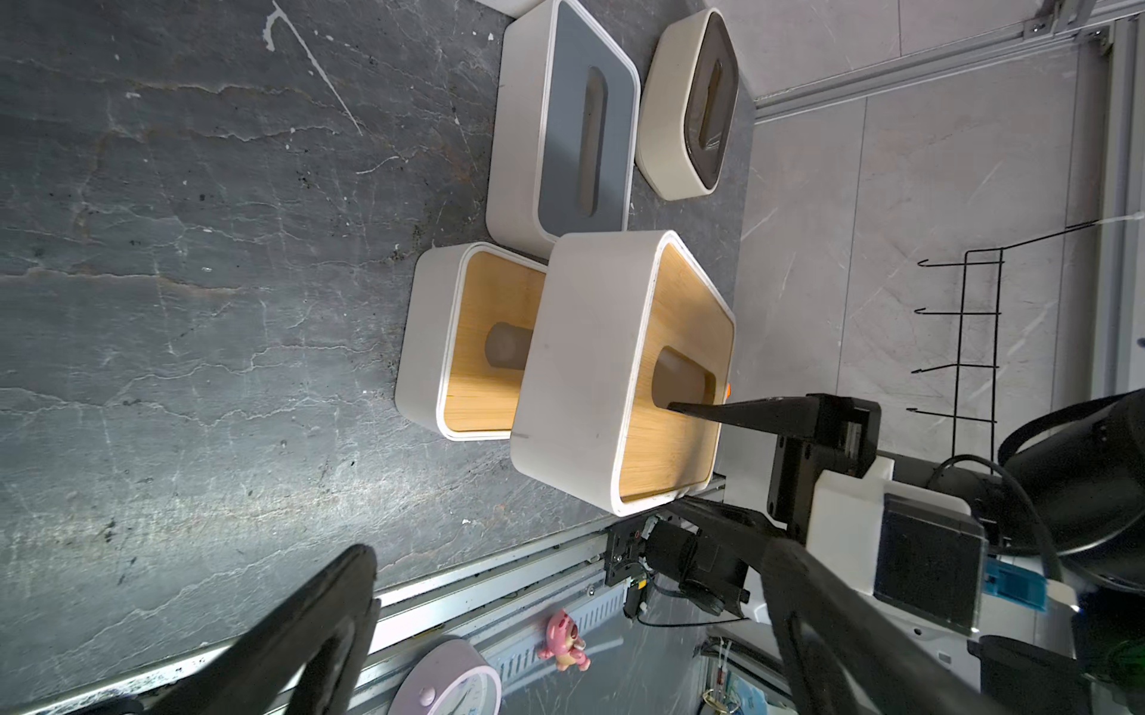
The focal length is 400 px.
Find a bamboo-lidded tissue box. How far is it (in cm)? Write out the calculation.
Pixel: (634, 333)
Edges: (600, 507), (656, 231)
Apparent span = √((656 - 600)² + (507 - 231)²) = 282 px
Physical span ≈ 11.1 cm
Distance from the camera = focal length · physical span / apparent span = 400 · 11.1 / 282 = 15.7 cm
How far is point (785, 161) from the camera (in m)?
0.823
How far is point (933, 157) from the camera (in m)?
0.674
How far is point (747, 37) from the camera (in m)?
0.692
